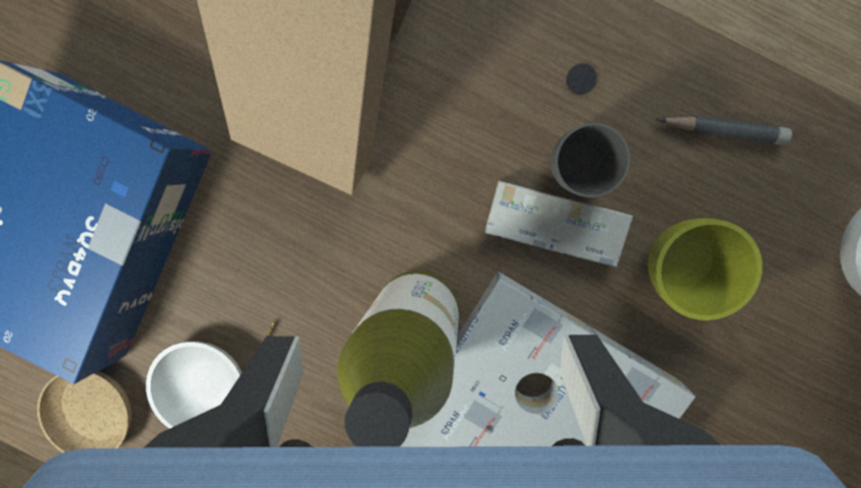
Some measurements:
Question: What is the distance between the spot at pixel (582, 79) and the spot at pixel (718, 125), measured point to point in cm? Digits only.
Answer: 10.2

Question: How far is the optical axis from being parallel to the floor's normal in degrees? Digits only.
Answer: 9

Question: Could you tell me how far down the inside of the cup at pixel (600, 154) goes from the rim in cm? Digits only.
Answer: 5.3

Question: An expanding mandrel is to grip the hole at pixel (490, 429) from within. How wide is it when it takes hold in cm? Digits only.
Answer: 0.7

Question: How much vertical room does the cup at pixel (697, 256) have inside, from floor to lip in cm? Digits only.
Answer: 4.5

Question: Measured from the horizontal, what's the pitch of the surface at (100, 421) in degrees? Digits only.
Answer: 0

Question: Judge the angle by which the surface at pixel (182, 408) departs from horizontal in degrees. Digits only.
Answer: 46

